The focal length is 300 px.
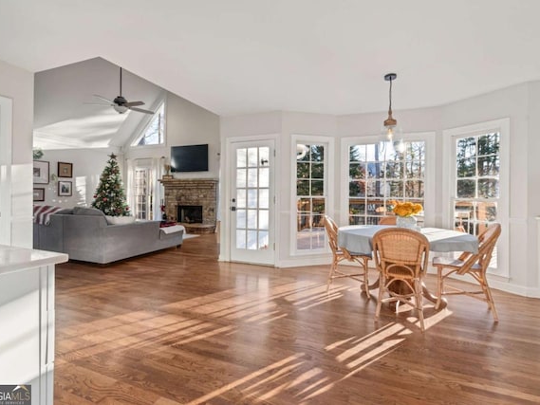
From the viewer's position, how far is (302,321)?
2.65 meters

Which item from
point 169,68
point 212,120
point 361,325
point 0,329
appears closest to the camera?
point 0,329

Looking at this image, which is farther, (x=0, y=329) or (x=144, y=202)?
(x=144, y=202)

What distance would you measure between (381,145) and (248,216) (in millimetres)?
2416

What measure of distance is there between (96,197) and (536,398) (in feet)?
27.9

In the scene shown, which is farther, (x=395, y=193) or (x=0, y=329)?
(x=395, y=193)

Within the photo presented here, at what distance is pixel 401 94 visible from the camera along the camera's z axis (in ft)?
12.6

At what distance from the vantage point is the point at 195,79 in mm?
3623

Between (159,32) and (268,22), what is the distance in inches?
38.4

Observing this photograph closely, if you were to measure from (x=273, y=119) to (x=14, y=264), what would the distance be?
4065 millimetres

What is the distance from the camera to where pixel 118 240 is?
480 centimetres

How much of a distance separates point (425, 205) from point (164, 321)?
12.4ft

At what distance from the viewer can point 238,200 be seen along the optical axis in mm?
5001

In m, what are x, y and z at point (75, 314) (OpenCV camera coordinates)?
(-1.84, 1.06, 2.82)

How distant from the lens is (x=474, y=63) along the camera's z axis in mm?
2940

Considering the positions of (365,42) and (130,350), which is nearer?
(130,350)

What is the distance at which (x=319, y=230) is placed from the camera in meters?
4.85

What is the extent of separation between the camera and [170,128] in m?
9.71

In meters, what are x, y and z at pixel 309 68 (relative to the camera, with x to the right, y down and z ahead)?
(0.44, -1.46, 3.22)

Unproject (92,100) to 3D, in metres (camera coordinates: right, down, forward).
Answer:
(-4.51, -2.61, 7.58)

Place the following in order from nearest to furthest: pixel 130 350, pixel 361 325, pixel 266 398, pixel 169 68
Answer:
1. pixel 266 398
2. pixel 130 350
3. pixel 361 325
4. pixel 169 68

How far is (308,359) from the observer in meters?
2.03

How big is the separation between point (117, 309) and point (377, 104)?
164 inches
